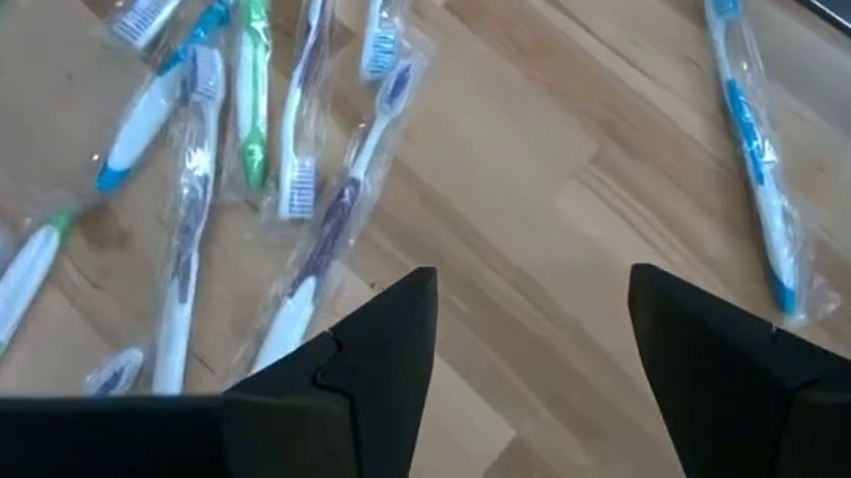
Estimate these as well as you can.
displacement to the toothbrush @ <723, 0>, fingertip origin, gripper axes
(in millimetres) 113 mm to the right; 58 mm up; 197 mm forward
